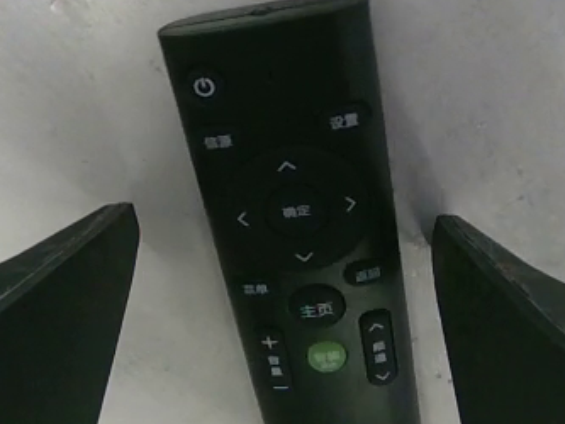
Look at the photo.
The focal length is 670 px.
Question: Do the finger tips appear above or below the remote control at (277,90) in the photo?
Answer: below

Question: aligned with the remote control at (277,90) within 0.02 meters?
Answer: no

